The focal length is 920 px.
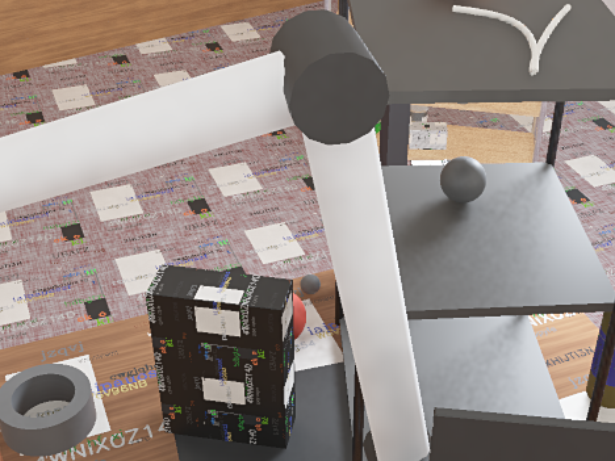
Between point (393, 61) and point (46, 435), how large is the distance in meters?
0.627

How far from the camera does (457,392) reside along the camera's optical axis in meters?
1.210

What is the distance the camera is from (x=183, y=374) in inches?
43.75

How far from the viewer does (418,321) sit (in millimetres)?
1330

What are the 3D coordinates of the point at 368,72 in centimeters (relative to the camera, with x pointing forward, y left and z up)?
(59.9, -4.0, 10.2)

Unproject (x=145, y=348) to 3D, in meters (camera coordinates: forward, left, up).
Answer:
(1.312, 0.226, -0.166)

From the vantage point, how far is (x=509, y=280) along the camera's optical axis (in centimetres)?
99.7

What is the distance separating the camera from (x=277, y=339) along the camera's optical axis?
104.8 centimetres

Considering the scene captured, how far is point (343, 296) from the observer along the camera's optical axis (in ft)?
2.417

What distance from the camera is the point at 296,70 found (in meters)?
0.598

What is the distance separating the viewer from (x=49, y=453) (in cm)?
115.3

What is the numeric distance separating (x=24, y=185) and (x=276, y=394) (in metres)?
0.516

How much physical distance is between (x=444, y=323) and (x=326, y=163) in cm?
72.2

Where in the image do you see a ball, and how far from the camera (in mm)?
(463, 179), 1087 mm
